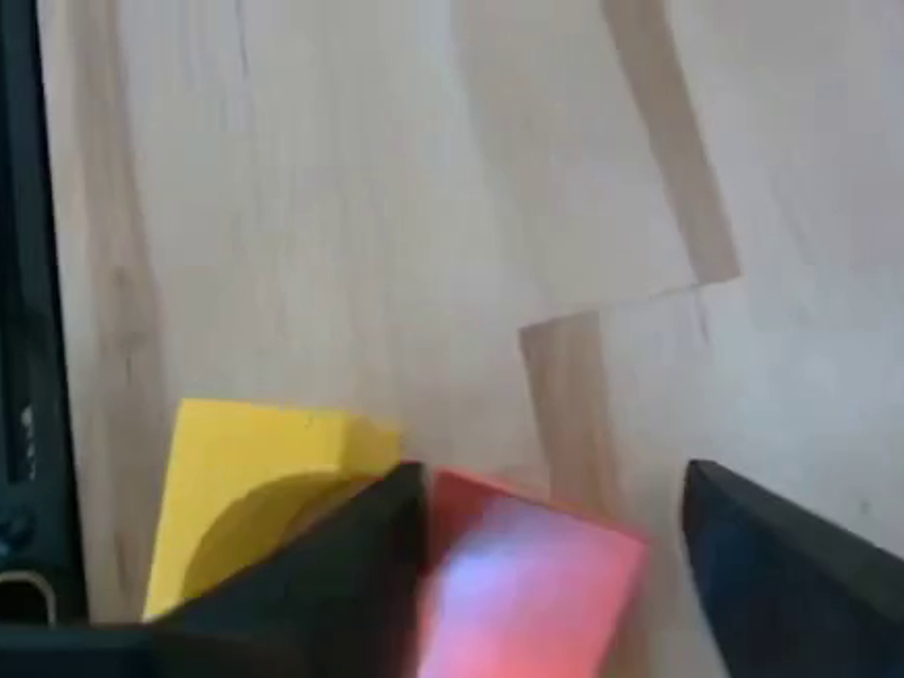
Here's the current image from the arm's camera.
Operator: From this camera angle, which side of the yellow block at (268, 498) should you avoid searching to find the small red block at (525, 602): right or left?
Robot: Left.
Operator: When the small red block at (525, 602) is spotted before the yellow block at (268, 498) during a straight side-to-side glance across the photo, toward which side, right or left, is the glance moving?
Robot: Left.
